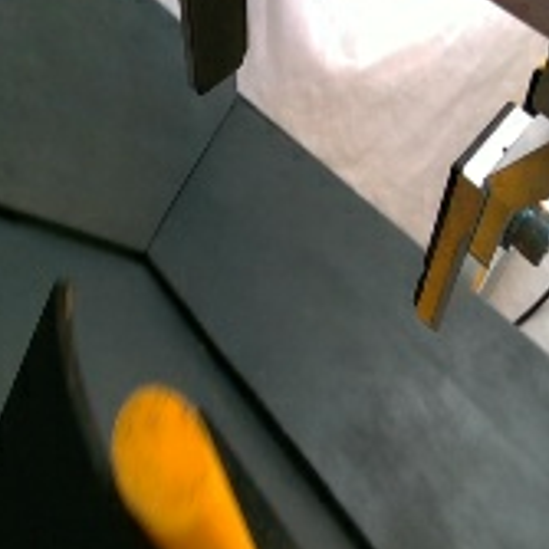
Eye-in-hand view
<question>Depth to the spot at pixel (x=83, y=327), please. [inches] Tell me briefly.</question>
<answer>I'd say 13.0 inches.</answer>
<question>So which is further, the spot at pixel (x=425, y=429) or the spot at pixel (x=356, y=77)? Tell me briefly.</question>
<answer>The spot at pixel (x=356, y=77) is the more distant one.</answer>
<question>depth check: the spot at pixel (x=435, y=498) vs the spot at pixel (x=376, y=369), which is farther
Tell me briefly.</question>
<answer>The spot at pixel (x=376, y=369) lies farther out.</answer>
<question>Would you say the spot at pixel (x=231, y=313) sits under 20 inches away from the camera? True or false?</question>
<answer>True.</answer>
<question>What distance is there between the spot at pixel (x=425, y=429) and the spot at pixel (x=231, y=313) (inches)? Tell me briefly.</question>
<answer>I'd say 6.6 inches.</answer>
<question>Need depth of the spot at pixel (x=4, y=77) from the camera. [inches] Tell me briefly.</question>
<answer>Depth: 14.7 inches.</answer>
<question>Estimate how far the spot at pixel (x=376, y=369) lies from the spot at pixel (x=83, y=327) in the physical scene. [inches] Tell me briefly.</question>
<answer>Best guess: 8.4 inches.</answer>
